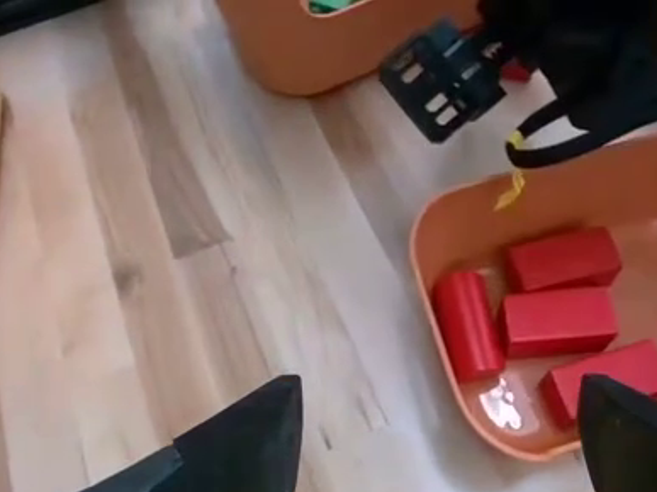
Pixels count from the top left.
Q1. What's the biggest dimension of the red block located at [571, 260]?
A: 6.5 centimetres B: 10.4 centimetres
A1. A

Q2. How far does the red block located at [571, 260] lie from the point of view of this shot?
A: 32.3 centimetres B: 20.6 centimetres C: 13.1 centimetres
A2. A

